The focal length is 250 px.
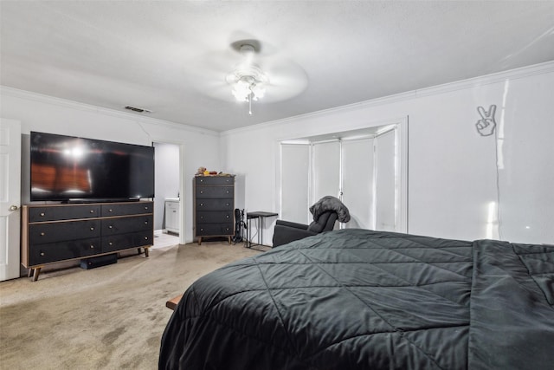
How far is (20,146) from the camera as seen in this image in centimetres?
315

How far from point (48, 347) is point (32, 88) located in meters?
3.14

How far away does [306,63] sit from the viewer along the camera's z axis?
2.49 m

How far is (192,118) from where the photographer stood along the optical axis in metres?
4.55

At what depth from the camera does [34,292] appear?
2740 mm

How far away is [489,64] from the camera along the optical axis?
2.53 m

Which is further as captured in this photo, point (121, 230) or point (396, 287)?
point (121, 230)

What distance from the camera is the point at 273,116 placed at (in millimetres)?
4473

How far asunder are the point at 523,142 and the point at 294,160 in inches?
125

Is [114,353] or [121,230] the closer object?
[114,353]

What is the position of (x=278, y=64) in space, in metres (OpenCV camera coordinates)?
(0.01, -1.21, 2.47)

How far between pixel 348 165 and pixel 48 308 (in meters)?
4.31

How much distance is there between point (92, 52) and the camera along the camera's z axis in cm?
228

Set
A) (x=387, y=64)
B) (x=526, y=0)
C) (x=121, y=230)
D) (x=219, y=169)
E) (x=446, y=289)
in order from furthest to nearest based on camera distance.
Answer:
(x=219, y=169) > (x=121, y=230) > (x=387, y=64) > (x=526, y=0) > (x=446, y=289)

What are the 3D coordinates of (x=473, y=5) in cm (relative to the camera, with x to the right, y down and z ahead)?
(136, -124, 170)

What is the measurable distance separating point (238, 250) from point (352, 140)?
285 cm

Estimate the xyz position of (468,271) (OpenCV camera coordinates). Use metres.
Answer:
(0.95, 0.43, 1.21)

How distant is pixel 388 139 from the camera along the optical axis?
146 inches

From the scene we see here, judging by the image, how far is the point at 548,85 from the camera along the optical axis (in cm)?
251

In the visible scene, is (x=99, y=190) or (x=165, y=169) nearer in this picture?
(x=99, y=190)

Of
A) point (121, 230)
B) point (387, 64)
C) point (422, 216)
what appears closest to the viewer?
point (387, 64)

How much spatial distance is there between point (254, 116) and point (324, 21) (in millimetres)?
2713

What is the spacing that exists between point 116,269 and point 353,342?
151 inches
